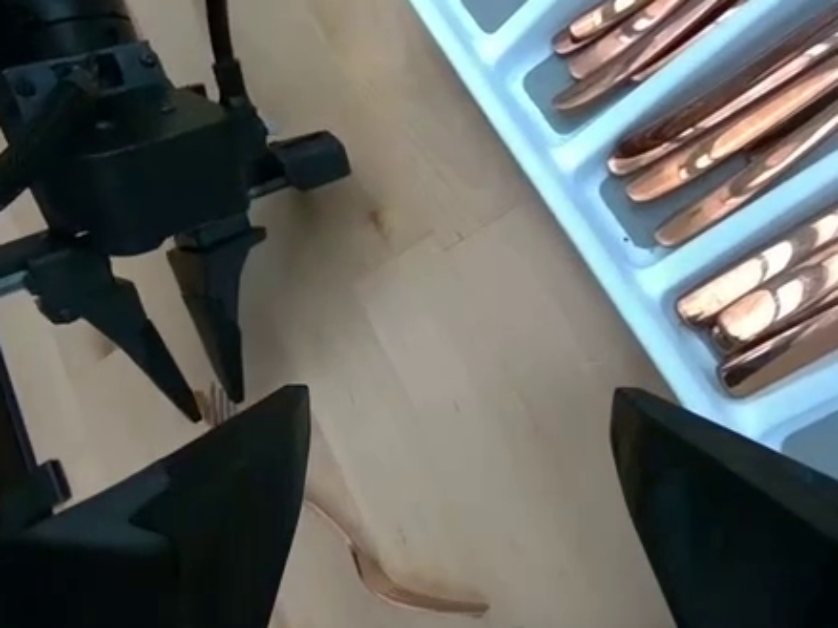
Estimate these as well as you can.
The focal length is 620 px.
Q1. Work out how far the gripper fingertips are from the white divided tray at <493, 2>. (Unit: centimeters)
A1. 22.5 cm

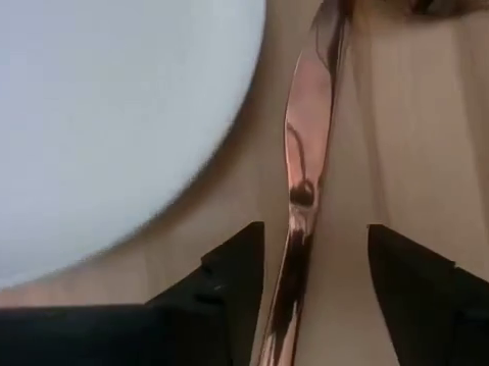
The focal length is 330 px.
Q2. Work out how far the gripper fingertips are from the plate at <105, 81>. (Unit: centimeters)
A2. 10.1 cm

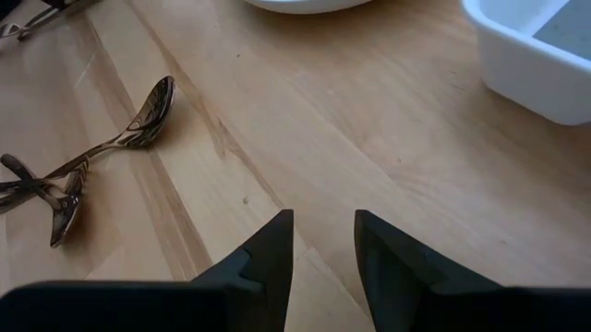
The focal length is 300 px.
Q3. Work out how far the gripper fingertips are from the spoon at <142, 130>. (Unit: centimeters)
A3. 15.4 cm

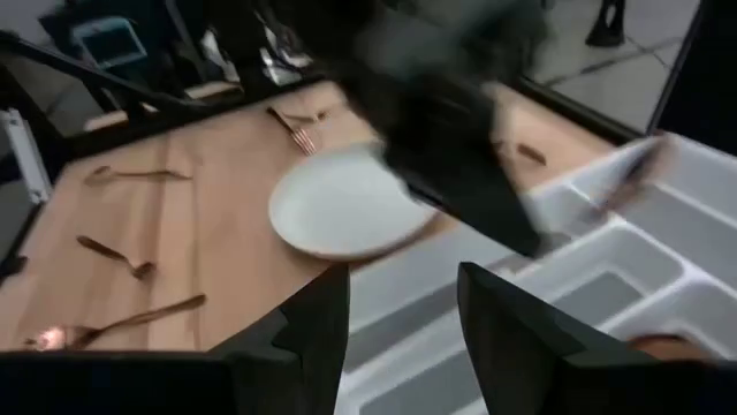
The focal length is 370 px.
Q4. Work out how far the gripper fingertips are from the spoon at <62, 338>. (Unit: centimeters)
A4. 40.8 cm

